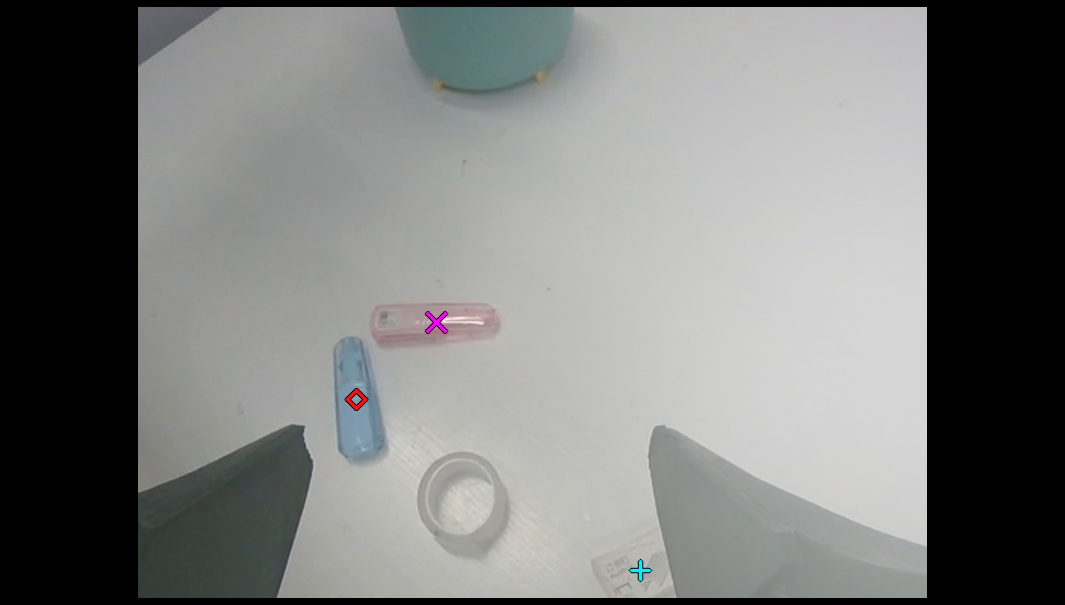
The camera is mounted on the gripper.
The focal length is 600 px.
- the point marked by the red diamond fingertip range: 240mm
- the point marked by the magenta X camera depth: 394mm
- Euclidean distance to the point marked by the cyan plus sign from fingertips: 195mm
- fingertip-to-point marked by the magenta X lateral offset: left by 38mm
